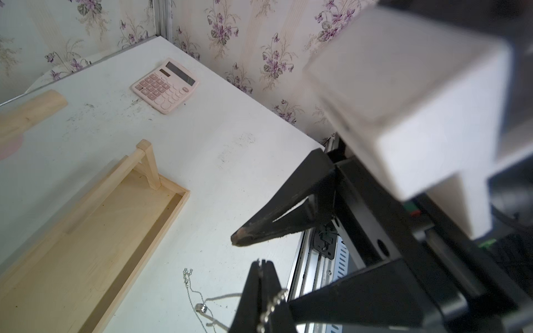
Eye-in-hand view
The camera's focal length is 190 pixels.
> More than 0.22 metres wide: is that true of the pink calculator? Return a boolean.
False
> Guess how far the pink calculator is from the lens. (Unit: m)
Close to 0.533 metres.
